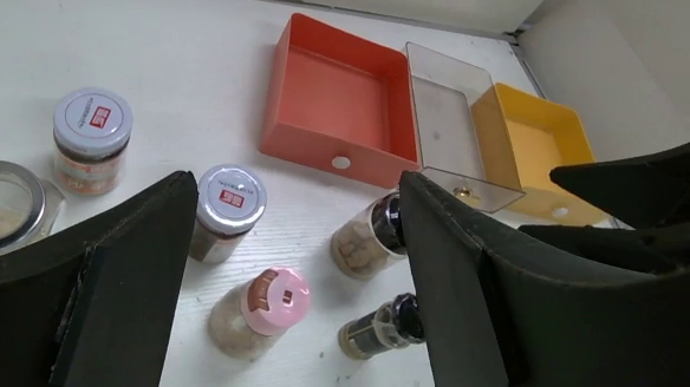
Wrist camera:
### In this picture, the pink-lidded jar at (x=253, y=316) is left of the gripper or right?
Left

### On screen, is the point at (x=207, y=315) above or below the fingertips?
Below

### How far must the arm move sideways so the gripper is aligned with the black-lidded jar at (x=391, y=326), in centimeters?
7.1 centimeters right

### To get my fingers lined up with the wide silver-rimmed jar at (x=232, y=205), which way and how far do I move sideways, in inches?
2.5 inches left

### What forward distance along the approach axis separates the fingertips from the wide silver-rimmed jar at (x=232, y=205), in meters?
0.114 meters

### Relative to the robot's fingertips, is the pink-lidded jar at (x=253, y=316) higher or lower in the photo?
Lower

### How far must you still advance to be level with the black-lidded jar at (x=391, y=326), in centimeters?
3.4 centimeters

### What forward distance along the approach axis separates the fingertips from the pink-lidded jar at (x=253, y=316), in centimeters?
2.9 centimeters

